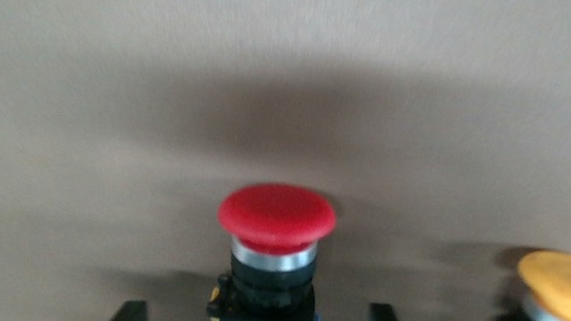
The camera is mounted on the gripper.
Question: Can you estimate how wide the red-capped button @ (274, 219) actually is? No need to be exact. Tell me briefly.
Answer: To fit around the red-capped button @ (274, 219), the fingers should spread 41 millimeters.

